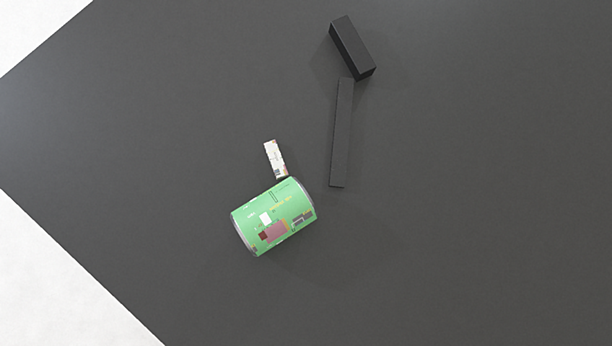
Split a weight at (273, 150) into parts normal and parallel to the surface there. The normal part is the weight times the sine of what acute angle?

~90°

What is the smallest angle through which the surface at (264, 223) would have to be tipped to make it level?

~6°

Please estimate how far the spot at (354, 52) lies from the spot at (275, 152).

~8.2 in

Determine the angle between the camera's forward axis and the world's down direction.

~12°

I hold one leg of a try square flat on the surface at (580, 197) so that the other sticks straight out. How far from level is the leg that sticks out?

~90°

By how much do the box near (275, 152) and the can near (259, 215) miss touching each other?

~0.5 in

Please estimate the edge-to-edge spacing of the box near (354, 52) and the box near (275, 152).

~6.8 in

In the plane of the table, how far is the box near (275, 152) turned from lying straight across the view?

~69°

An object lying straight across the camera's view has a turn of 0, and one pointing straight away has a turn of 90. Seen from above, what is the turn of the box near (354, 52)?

~63°

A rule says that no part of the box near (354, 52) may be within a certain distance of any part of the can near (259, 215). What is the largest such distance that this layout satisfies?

~7.9 in

